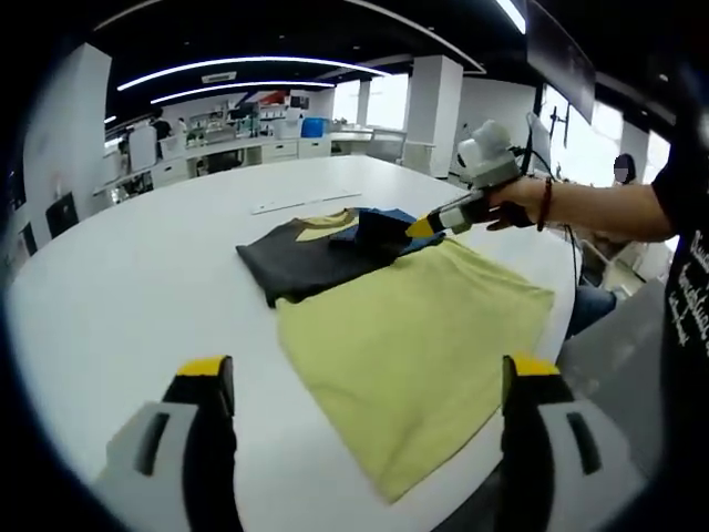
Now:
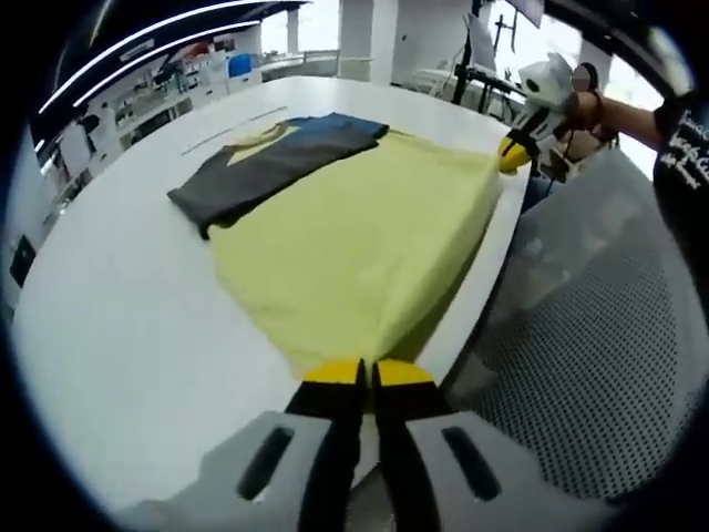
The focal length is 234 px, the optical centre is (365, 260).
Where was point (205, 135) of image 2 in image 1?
[274, 202]
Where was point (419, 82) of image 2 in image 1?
hidden
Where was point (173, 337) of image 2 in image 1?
hidden
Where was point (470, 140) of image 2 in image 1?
[523, 258]
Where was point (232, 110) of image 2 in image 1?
[302, 180]
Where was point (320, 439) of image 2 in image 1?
on the gripper
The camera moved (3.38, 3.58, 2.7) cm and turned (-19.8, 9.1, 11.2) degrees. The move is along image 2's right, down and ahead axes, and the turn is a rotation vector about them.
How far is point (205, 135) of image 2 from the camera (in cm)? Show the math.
Match in image 1: (274, 202)
Lens distortion: too large to triangulate
Depth by eye ≈ 39.3 cm
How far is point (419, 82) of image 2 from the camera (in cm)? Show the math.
Match in image 1: hidden, so can't triangulate
Depth by eye ≈ 234.3 cm
